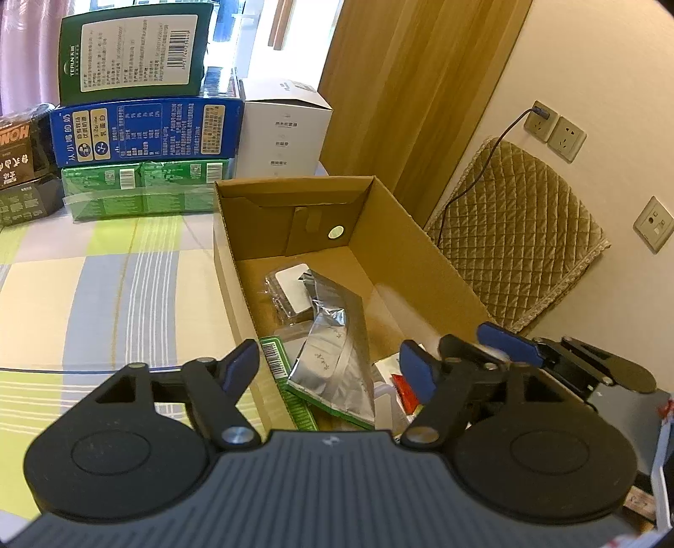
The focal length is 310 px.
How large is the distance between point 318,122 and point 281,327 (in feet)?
0.97

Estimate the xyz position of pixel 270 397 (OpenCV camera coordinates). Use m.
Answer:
(-0.043, 0.089, 0.205)

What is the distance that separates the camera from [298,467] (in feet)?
0.17

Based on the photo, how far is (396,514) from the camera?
0.130 ft

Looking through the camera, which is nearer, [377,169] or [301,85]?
[301,85]

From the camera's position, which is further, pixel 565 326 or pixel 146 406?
pixel 565 326

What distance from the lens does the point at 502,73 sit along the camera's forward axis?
0.66 metres

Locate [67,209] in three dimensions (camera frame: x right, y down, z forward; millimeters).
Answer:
(-444, -101, 382)

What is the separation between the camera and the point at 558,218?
558 millimetres

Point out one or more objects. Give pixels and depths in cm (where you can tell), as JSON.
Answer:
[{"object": "silver foil bag", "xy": [337, 337], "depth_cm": 25.8}, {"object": "brown curtain", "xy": [404, 84], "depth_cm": 61.5}, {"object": "open cardboard box", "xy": [404, 235], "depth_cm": 37.5}, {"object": "white box", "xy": [282, 126], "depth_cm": 41.8}, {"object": "green packet", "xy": [274, 362]}]

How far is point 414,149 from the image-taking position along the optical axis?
30.48 inches

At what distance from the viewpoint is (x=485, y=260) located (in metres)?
0.74

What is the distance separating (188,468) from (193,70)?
40.4cm

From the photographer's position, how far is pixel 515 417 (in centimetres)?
5.9

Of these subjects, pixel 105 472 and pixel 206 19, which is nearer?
pixel 105 472

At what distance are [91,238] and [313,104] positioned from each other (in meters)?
0.39

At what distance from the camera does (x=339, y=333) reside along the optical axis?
26.2 cm

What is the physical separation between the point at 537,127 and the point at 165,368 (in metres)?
0.89
